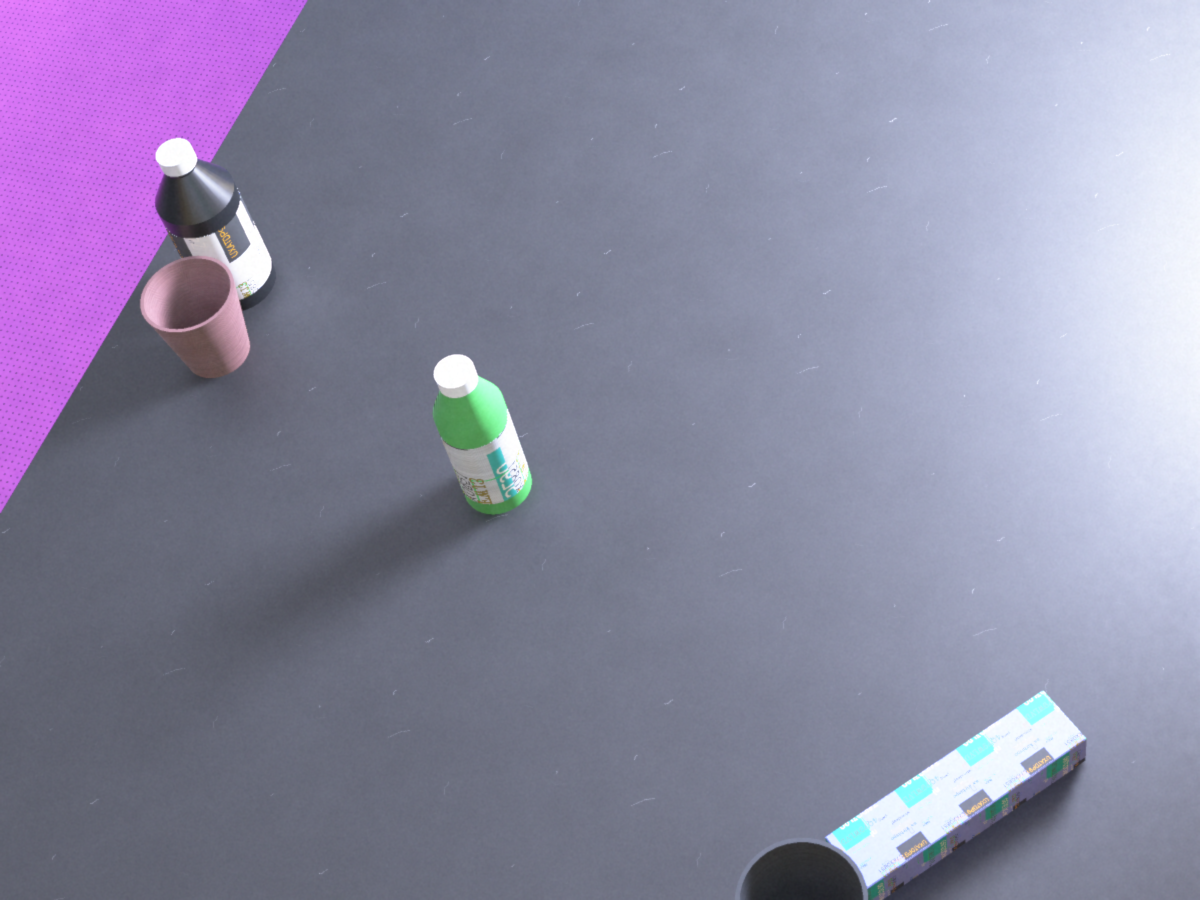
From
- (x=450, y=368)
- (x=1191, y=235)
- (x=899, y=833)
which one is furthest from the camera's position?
(x=1191, y=235)

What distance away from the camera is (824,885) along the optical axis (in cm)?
134.1

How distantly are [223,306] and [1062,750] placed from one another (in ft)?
2.50

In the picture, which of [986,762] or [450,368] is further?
[450,368]

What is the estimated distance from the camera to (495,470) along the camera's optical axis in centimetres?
157.6

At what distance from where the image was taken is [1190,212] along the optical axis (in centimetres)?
167.4

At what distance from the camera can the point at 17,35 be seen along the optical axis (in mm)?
3026

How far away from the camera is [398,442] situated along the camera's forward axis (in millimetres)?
1680

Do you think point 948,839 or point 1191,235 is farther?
point 1191,235

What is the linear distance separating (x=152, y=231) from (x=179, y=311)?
1042mm

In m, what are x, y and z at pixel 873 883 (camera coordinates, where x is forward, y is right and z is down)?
(1.361, 0.182, 0.288)

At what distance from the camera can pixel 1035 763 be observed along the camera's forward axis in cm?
138.9

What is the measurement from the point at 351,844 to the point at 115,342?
0.55m

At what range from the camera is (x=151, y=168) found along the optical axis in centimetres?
282.0

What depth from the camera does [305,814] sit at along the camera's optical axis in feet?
4.92

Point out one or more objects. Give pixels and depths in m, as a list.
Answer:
- cup (192, 304): 1.758 m
- bottle (212, 219): 1.698 m

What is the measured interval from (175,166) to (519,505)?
0.40 m

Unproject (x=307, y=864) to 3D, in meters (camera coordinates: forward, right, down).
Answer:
(1.478, -0.211, 0.299)
